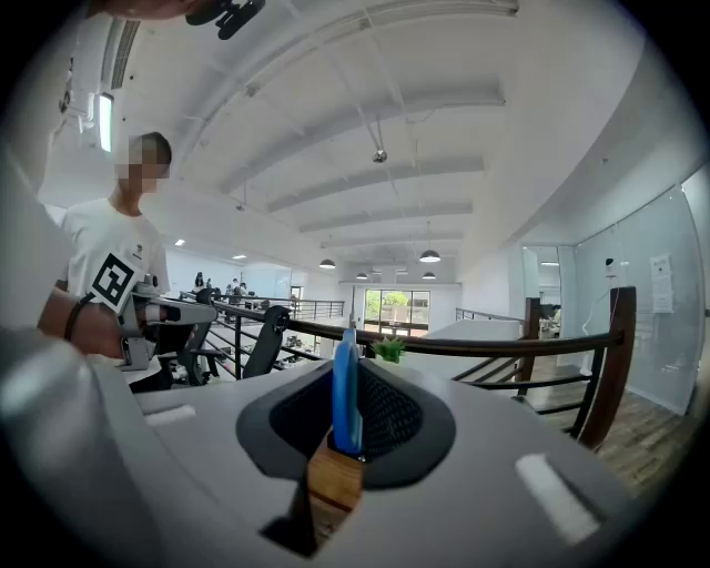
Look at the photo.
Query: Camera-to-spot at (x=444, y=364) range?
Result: It's about 1.89 meters away.
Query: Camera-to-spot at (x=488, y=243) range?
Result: It's about 2.68 meters away.
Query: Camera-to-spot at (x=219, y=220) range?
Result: It's about 3.58 meters away.
